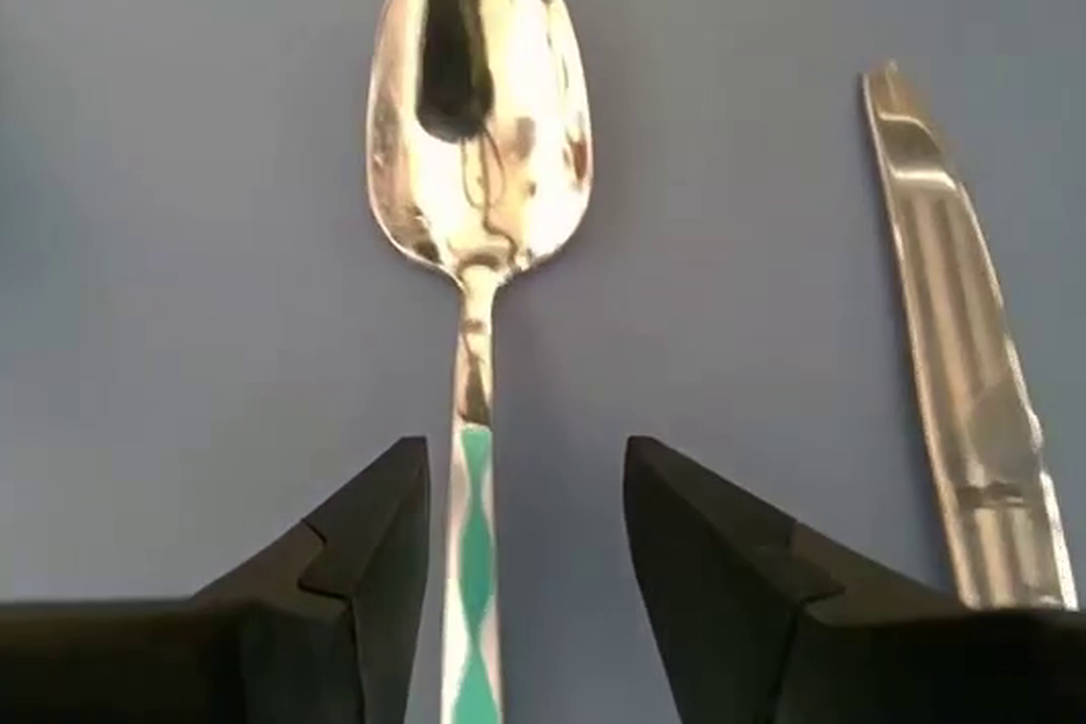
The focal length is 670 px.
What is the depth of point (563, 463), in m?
0.119
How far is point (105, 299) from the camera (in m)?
0.138
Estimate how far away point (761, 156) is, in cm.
11.8
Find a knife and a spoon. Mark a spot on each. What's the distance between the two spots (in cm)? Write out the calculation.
Knife: at (964, 338), depth: about 10.8 cm
Spoon: at (477, 113), depth: about 11.9 cm
Gap across the image: about 9.0 cm
Depth gap = 11.9 - 10.8 = 1.1 cm
Distance = sqrt(gap across the image^2 + depth gap^2) = sqrt(9.0^2 + 1.1^2) = 9.1 cm
